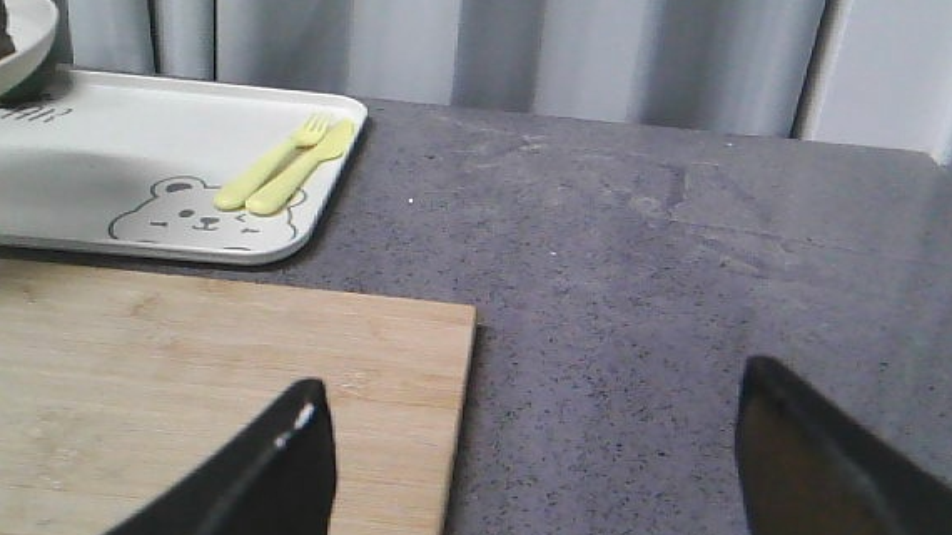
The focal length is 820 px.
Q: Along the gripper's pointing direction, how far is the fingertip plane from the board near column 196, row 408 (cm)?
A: I'd say 21.9 centimeters.
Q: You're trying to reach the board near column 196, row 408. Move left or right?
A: The answer is left.
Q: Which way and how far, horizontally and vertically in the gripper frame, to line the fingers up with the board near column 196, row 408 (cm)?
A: You'd move 15.3 centimeters left and 14.6 centimeters down.
